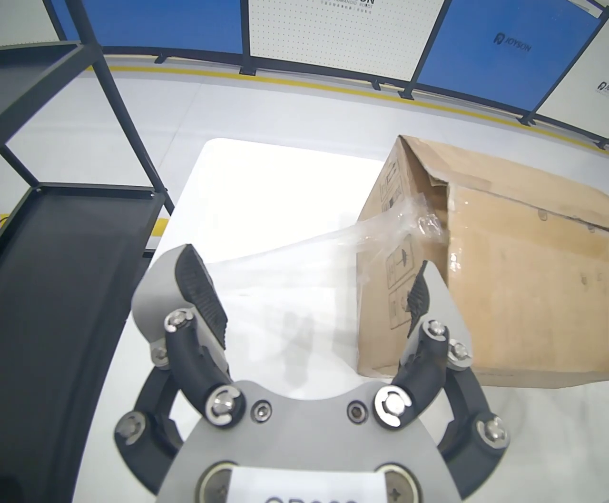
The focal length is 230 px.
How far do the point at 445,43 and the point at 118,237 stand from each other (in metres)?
2.553

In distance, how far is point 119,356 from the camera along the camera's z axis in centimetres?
24.5

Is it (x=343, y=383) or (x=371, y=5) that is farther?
(x=371, y=5)

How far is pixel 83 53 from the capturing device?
0.317 meters

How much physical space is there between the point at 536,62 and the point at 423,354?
9.999ft

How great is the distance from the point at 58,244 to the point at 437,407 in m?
0.825

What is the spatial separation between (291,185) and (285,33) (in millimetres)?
2052

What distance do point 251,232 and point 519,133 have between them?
2.975 meters

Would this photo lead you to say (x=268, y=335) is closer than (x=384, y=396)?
No

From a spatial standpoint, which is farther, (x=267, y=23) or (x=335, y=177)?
(x=267, y=23)

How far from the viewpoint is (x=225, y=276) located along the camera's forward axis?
0.312 m

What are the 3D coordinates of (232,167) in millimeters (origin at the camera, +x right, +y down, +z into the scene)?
(-142, -159, 422)

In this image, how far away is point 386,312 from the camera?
0.213 metres

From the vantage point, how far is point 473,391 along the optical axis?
0.074m

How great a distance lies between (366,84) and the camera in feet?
6.712

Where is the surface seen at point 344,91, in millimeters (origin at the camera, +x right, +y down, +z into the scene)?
(314, -1401, 1930)

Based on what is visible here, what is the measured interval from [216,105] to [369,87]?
4.471 feet

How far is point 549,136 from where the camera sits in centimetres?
217.5

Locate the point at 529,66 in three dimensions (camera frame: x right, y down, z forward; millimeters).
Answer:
(1946, -1635, 1735)

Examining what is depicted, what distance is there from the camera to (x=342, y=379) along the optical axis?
0.267 meters

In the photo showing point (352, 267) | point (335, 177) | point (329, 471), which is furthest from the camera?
point (335, 177)

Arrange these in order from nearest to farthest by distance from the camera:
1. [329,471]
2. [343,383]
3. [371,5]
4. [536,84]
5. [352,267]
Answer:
1. [329,471]
2. [343,383]
3. [352,267]
4. [371,5]
5. [536,84]

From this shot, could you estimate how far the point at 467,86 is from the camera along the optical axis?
1.957 m
